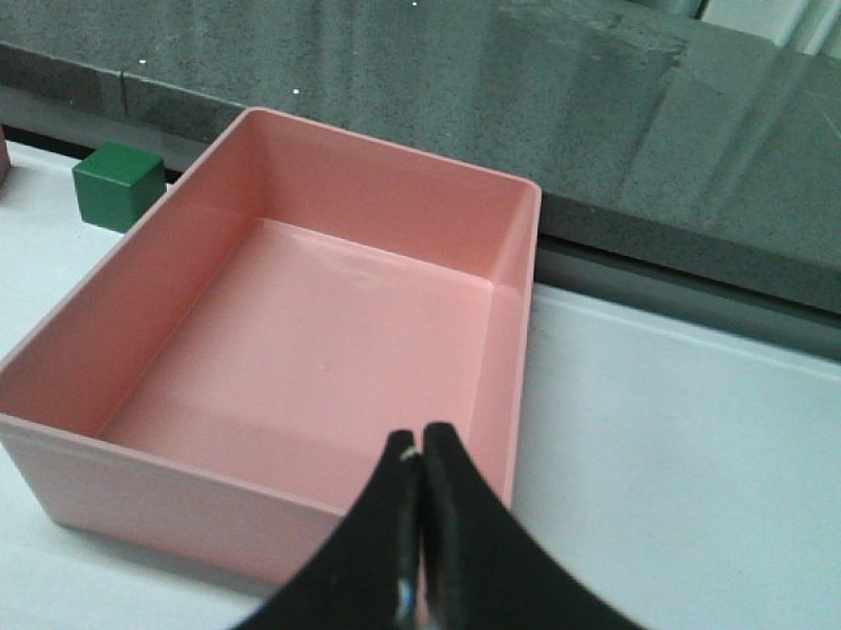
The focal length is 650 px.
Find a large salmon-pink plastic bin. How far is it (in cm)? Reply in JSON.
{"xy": [316, 341], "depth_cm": 47.0}
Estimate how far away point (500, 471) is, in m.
0.321
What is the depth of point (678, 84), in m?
0.767
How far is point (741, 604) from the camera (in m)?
0.389
